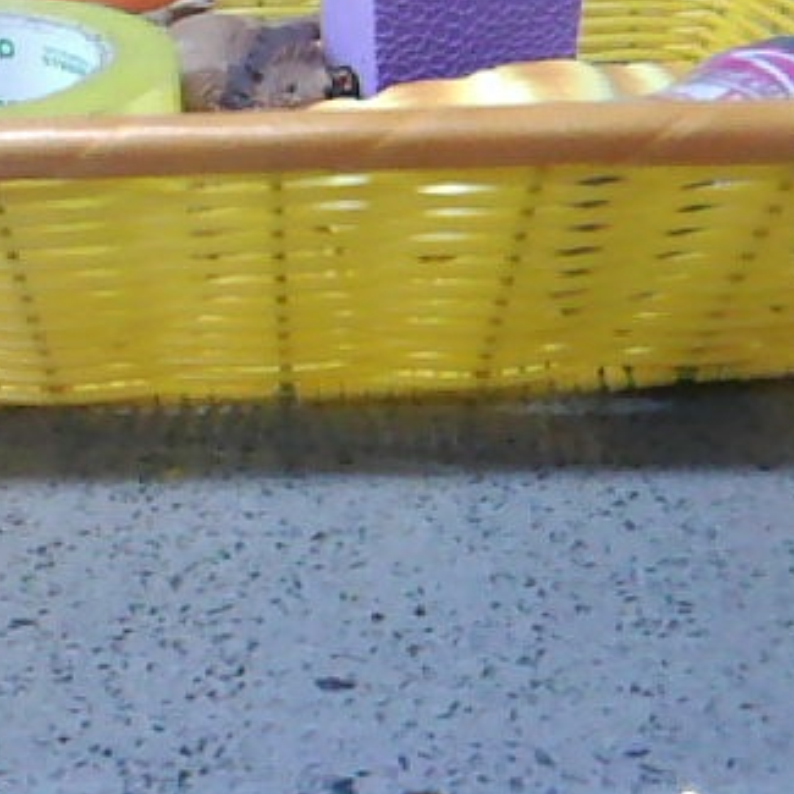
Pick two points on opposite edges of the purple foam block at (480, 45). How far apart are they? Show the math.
Real size ≈ 7.5 cm
Endpoints: (323, 45), (575, 45)
Size in the image = 575 − 323 = 252 px
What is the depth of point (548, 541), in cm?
21.9
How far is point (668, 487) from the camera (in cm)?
23.2
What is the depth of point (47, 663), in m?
0.19
